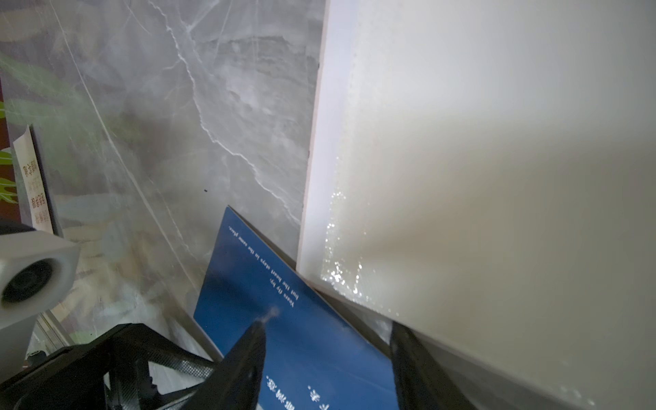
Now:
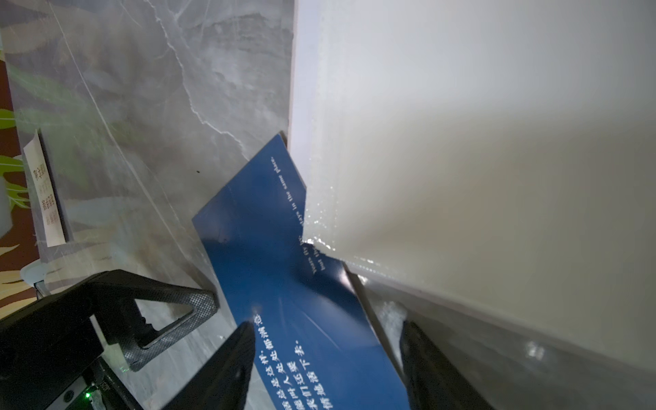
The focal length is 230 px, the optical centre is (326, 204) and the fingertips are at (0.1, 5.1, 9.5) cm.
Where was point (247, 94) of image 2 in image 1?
[264, 118]
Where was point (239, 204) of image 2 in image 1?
[249, 230]
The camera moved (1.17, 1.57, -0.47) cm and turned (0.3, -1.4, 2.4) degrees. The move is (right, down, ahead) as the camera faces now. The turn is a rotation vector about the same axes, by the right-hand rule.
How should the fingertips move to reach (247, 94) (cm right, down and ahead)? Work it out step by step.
In image 1: (264, 118)
Lens distortion: small
With the camera's turn undone = (264, 118) rotated by (-0.3, 1.4, -2.4) degrees = (267, 122)
Disparity in y = 122 - 94 = 28 px
Pixels from centre = 122 - 204 = -82 px
Depth = (focal length * move down - pixels from centre * move ahead) / disparity = (230 * 1.57 - (-82) * (-0.47)) / 28 = (361.1 - 38.54) / 28 = 322.56 / 28 = 11.5 cm
Right of the camera ≈ -3.9 cm
Down from the camera ≈ -5.1 cm
From the fingertips = (right, down, depth) - fingertips = (-3.9, -5.1, 11.5) - (0.1, 5.1, 9.5) = (-4.0, -10.2, 2.0) cm
If I closed now, would that point be between the fingertips? no
